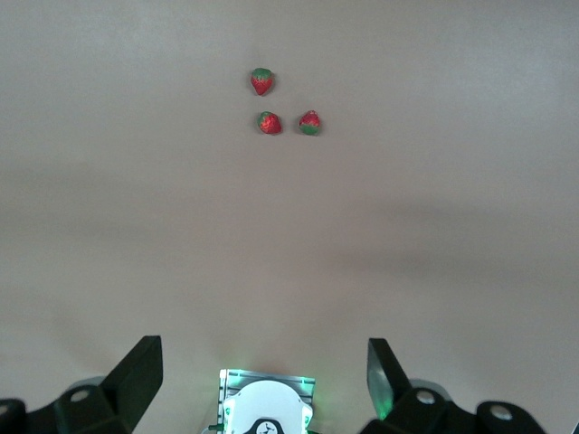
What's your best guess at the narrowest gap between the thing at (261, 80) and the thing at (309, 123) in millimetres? 67
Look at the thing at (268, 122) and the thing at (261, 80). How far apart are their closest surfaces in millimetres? 25
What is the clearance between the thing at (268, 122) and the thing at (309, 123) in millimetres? 29
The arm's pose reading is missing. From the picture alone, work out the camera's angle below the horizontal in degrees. 72
